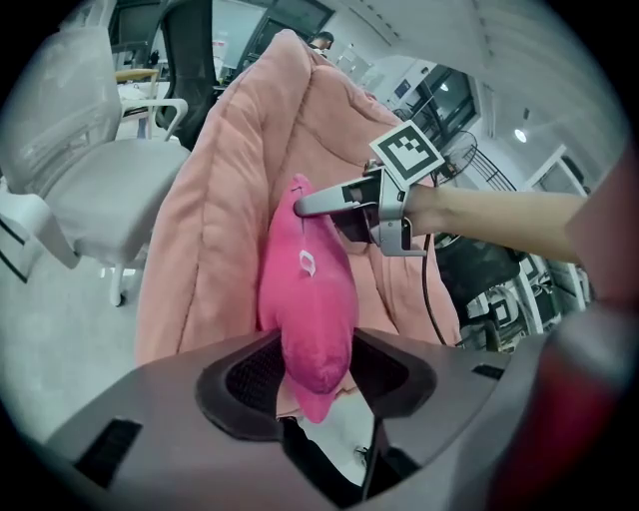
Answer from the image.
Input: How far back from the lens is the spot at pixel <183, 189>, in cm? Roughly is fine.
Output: The camera is 11 centimeters from the spot at pixel <183, 189>.
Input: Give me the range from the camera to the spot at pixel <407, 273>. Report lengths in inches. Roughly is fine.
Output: Around 15 inches.
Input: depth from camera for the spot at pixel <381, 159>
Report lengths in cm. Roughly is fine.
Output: I'd say 14 centimeters.
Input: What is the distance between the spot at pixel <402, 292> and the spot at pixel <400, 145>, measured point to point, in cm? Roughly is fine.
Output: Somewhere around 36 centimeters.
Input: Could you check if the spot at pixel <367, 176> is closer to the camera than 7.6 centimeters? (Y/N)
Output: N
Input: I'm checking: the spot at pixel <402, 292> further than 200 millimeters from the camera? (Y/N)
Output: Y
